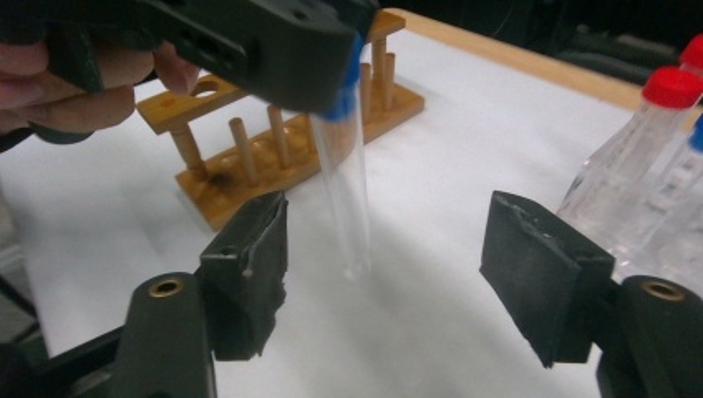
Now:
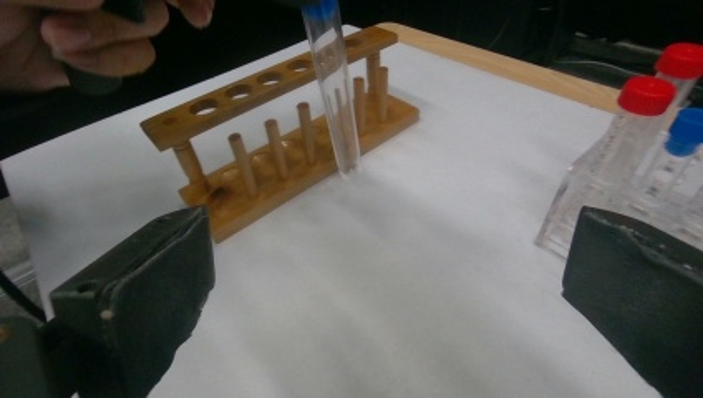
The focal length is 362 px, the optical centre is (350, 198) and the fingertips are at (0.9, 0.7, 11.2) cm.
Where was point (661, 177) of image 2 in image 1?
[680, 174]
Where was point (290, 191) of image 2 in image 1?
[292, 179]
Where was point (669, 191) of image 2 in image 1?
[689, 189]
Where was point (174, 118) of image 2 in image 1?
[172, 100]
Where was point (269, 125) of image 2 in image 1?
[272, 110]
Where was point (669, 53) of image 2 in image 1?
[694, 45]
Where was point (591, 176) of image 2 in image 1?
[606, 171]
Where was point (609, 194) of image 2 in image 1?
[623, 191]
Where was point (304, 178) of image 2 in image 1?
[306, 166]
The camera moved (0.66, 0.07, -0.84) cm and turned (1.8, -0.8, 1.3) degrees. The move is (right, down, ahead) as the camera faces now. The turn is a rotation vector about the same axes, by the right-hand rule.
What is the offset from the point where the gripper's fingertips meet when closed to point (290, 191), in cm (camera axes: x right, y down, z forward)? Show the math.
In image 1: (292, 179)
Lens distortion: small
Without the rotation = (292, 179) rotated by (-1.8, 0.8, -1.3) degrees = (297, 192)
Shift in x = 297 - 290 = 7 px, too small to triangulate
Estimated depth ≈ 30.9 cm
Right of the camera = (x - centre x) * depth / focal length = (290 - 350) * 30.9 / 362 = -5.1 cm
Down from the camera = (y - centre y) * depth / focal length = (191 - 198) * 30.9 / 362 = -0.6 cm
From the fingertips = (right, down, depth) - fingertips = (-5.1, -0.6, 30.9) - (0.9, 0.7, 11.2) = (-6.0, -1.3, 19.7) cm
If I closed now, would that point be between the fingertips? no
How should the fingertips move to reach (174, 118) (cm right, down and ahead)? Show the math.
In image 1: (172, 100)
Lens distortion: small
Without the rotation = (172, 100) rotated by (-1.8, 0.8, -1.3) degrees = (178, 117)
Shift in x = 178 - 174 = 4 px, too small to triangulate
Estimated depth ≈ 26.1 cm
Right of the camera = (x - centre x) * depth / focal length = (174 - 350) * 26.1 / 362 = -12.7 cm
Down from the camera = (y - centre y) * depth / focal length = (118 - 198) * 26.1 / 362 = -5.8 cm
From the fingertips = (right, down, depth) - fingertips = (-12.7, -5.8, 26.1) - (0.9, 0.7, 11.2) = (-13.6, -6.5, 14.9) cm
If I closed now, would that point be between the fingertips? no
